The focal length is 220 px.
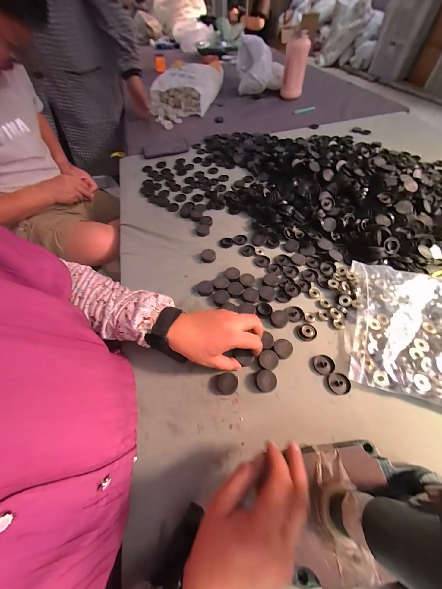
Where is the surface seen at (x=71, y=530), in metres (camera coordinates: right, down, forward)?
(-0.119, 0.188, 0.175)

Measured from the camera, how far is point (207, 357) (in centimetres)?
31.6

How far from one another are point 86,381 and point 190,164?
731mm

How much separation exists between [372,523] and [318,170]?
0.68 m

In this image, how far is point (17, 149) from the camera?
0.59 meters

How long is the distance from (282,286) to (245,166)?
0.48m

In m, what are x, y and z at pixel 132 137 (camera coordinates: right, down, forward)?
(-0.401, -0.709, 0.989)

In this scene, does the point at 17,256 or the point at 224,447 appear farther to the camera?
the point at 224,447

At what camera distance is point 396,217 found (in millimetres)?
496

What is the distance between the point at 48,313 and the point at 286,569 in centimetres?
31.3

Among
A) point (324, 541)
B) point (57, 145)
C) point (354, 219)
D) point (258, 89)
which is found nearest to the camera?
point (324, 541)

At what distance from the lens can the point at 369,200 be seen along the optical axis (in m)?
0.53

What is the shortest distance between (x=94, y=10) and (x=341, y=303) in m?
1.13

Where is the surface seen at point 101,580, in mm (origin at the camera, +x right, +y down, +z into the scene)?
(-108, 257, 196)

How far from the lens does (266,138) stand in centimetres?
81.1

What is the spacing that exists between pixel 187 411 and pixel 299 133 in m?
1.04

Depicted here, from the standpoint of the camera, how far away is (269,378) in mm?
348

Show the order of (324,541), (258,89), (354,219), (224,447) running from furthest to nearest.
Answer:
1. (258,89)
2. (354,219)
3. (224,447)
4. (324,541)

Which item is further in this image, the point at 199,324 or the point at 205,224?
the point at 205,224

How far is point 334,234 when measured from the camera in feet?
1.73

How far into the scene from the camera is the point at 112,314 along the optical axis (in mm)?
324

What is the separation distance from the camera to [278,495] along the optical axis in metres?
0.20

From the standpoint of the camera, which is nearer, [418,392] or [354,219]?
[418,392]
